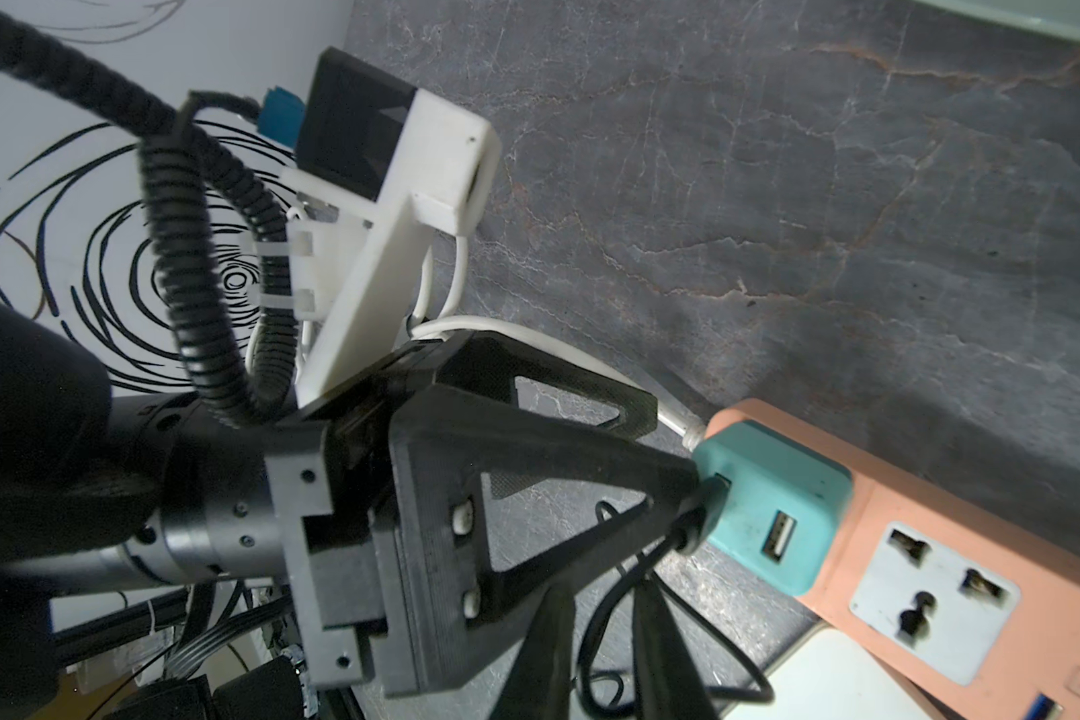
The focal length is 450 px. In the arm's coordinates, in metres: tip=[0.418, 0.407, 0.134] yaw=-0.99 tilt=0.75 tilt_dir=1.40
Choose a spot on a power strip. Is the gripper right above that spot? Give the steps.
Power strip: pixel (1048, 650)
Spot straight below the gripper: (763, 477)
Error right in the picture ≈ 0.081 m
Error up in the picture ≈ -0.024 m
Picture right, in the arm's axes = (cos(yaw), sin(yaw)) = (cos(-0.99), sin(-0.99)) = (0.549, -0.836)
Picture up, in the arm's axes = (-sin(yaw), cos(yaw)) = (0.836, 0.549)
Move = error right * picture right + error up * picture up = 0.081 * (0.549, -0.836) + (-0.024) * (0.836, 0.549) = (0.024, -0.081) m
New position = tip + move = (0.418, 0.407) + (0.024, -0.081) = (0.442, 0.326) m
Length of the move = sqrt(0.024^2 + (-0.081)^2) = 0.084 m
Lined up (within 0.02 m)? 0.084 >= 0.02, so no
